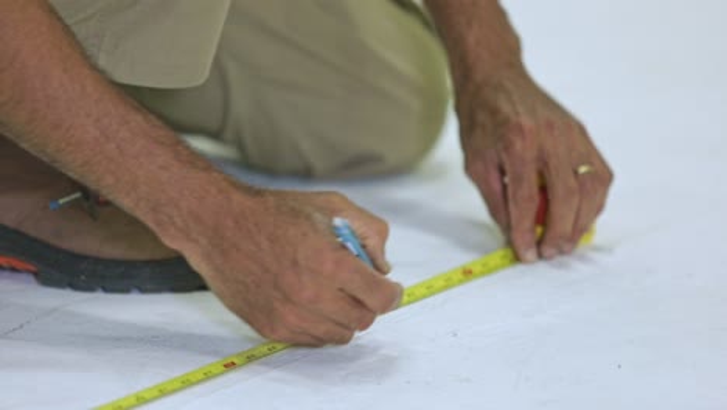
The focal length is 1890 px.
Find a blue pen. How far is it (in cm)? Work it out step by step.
Location: (350, 239)
Edge pixels: (334, 218), (370, 266)
Apparent span = sqrt((370 - 334)**2 + (266 - 218)**2) = 60 px
Real span ~ 3.2 cm
Distance = focal length * real span / apparent span = 1890 * 3.2 / 60 = 100.8 cm
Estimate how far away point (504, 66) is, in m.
1.24
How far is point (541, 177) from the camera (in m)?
1.20
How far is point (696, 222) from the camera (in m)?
1.27
